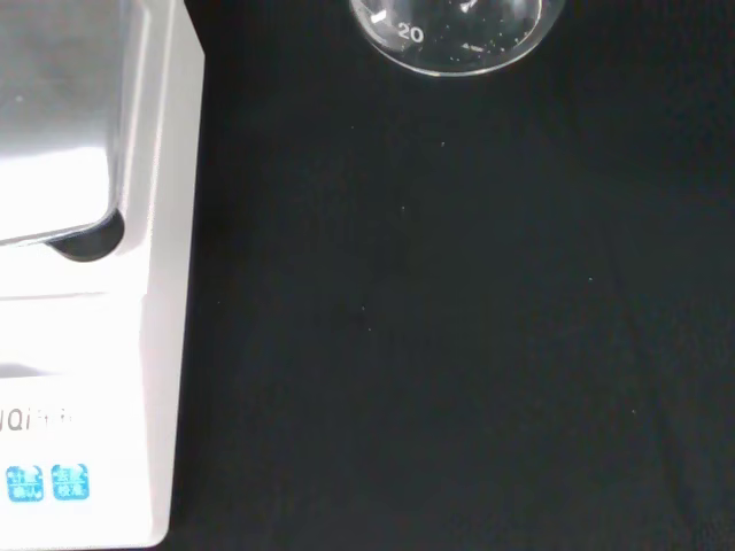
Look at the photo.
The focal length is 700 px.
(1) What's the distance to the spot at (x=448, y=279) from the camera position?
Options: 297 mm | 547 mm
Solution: 297 mm
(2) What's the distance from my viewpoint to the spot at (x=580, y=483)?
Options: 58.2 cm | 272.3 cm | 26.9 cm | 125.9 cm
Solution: 26.9 cm
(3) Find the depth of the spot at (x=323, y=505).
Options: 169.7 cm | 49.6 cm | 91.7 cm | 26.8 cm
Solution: 26.8 cm
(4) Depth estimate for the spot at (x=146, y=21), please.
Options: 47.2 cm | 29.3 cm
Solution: 29.3 cm
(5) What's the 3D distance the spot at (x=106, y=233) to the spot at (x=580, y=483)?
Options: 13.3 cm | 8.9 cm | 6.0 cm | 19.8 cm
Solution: 19.8 cm
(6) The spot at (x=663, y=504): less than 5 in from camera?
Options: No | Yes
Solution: No
